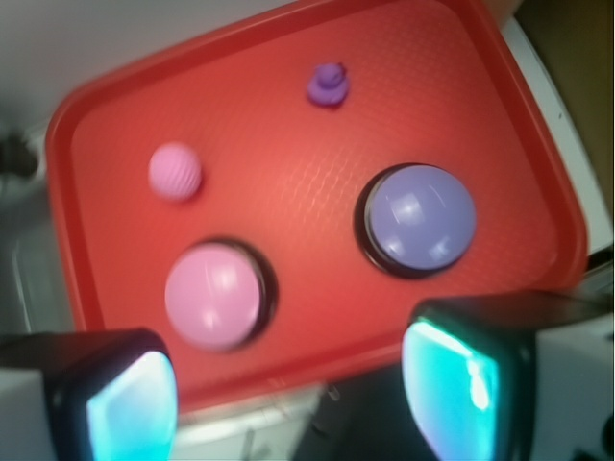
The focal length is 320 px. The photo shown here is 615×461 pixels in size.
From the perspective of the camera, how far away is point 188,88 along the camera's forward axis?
281 millimetres

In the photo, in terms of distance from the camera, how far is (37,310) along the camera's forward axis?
27.6 centimetres

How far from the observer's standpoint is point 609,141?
22.5 centimetres

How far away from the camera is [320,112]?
0.267 metres

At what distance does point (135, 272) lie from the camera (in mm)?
267

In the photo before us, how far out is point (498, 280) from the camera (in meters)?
0.237

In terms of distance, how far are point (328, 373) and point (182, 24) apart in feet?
1.022

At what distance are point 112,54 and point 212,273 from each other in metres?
0.217

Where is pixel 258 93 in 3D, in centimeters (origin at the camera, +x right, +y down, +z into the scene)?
(-3.0, -12.4, 27.4)

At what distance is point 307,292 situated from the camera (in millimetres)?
250

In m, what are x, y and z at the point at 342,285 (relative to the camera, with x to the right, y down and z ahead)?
(0.040, 0.040, 0.248)

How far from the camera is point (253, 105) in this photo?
273mm

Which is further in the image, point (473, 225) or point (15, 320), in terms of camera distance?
point (15, 320)

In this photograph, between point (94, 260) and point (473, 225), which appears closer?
point (473, 225)

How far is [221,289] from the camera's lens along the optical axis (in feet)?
0.726

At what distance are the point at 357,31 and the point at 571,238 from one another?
0.246 m

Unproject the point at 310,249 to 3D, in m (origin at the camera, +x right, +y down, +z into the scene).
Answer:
(0.015, 0.011, 0.254)

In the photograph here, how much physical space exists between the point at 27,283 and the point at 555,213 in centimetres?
46.4

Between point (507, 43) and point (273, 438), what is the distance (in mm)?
392

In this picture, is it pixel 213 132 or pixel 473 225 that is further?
pixel 213 132

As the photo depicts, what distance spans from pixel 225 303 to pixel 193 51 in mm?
222
